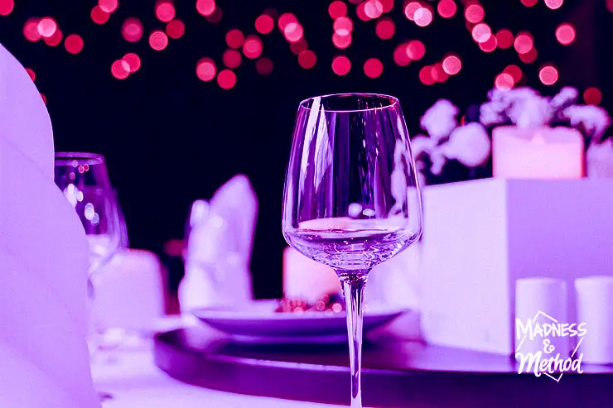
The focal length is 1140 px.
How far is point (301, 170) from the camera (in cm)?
74.0
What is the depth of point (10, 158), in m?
0.692
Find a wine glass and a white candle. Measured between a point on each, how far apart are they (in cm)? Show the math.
Wine glass: at (93, 213), depth: about 97.0 cm
White candle: at (537, 152), depth: about 98.9 cm
Difference in the image plane: about 38.5 cm
Depth difference = 98.9 - 97.0 = 1.9 cm
Distance = sqrt(difference in the image plane^2 + depth difference^2) = sqrt(38.5^2 + 1.9^2) = 38.5 cm
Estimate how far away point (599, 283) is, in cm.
86.6
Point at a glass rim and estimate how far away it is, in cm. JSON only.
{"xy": [353, 94], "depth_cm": 74.8}
